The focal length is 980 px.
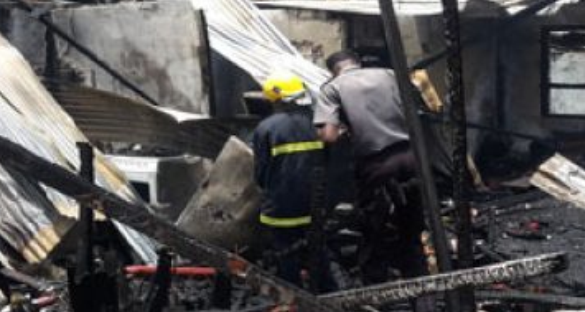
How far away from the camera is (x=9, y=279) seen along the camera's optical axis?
5.48 meters

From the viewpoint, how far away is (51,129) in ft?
26.1

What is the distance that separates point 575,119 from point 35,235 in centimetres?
790

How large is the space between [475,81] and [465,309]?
8346 mm

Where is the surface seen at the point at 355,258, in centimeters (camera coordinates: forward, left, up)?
(618, -40, -64)

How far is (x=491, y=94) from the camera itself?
12.7m

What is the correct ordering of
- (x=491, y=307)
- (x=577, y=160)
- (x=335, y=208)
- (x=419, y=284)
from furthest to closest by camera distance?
(x=577, y=160)
(x=335, y=208)
(x=491, y=307)
(x=419, y=284)

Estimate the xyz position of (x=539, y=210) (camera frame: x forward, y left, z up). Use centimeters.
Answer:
(874, -223, -49)

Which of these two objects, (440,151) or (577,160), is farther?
(577,160)

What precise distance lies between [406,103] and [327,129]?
60.4 inches

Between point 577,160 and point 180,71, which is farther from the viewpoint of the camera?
point 577,160

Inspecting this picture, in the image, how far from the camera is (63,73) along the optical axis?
1075 cm

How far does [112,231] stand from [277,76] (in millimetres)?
2075

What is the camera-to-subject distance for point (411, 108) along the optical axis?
421cm

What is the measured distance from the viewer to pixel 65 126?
8.20 m

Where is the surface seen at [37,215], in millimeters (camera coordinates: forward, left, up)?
(6891, 1777, -410)

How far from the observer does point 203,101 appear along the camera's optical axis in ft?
31.7

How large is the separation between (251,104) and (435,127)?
2160 mm

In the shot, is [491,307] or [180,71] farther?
[180,71]

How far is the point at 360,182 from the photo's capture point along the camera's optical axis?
580 cm

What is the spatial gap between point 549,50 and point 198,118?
19.1ft

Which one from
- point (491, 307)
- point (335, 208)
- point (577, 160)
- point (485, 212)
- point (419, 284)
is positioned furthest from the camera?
point (577, 160)

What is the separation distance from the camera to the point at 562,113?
1258 cm
